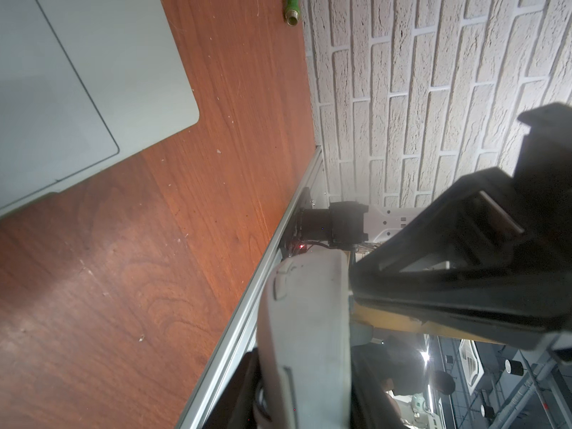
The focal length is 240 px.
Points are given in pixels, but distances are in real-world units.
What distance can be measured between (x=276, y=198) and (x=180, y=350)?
24.5 cm

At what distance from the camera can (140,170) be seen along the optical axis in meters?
0.174

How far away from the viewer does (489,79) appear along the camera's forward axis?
1.674 feet

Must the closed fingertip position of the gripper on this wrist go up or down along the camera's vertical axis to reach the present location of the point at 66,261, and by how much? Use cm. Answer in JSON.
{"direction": "up", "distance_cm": 3.0}

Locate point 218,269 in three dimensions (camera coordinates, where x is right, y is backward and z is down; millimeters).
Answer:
(-69, -255, 54)

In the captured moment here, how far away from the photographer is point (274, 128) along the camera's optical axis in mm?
389

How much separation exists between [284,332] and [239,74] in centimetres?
29.6

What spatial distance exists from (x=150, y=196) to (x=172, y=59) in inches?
3.97

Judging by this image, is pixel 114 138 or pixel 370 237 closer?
pixel 114 138

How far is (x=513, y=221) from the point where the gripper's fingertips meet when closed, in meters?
0.110

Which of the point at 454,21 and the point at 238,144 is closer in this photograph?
the point at 238,144

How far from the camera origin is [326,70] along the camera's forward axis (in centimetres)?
60.6

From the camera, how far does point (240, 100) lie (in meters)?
0.298

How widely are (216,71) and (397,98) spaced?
50.0 centimetres

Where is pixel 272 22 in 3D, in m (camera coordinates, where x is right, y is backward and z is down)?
(-0.019, -0.384, -0.278)

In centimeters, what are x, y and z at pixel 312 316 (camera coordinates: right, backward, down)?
(0.8, -7.2, 2.9)

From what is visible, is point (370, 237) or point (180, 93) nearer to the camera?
point (180, 93)

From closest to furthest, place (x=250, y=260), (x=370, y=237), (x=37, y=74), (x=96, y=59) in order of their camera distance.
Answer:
(x=37, y=74), (x=96, y=59), (x=250, y=260), (x=370, y=237)

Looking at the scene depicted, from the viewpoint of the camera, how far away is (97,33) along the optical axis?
0.147 meters

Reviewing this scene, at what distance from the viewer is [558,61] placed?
1.512 ft

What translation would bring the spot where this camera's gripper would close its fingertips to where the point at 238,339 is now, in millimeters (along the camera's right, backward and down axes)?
(-62, -189, 84)

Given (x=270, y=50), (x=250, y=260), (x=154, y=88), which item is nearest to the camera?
(x=154, y=88)

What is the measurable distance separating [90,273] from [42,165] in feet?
0.188

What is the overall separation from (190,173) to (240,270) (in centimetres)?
12.5

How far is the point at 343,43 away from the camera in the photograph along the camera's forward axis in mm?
565

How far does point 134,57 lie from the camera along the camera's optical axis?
167mm

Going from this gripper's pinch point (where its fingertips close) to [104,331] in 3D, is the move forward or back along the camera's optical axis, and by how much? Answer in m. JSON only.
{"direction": "forward", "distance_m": 0.058}
